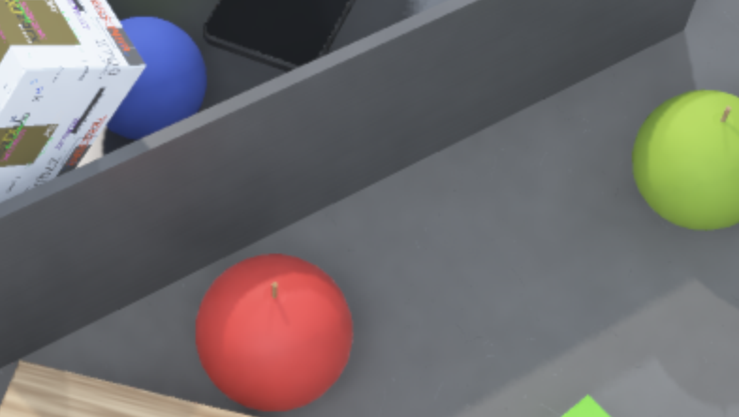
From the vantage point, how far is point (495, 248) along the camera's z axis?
71.3 centimetres

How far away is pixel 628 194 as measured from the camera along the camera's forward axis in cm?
73.8

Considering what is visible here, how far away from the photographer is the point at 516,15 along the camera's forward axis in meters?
0.681

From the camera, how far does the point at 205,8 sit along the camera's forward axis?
790 millimetres

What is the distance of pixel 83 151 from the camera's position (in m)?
0.590

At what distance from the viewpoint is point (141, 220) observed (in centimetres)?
62.6

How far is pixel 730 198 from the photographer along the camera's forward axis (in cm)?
68.0
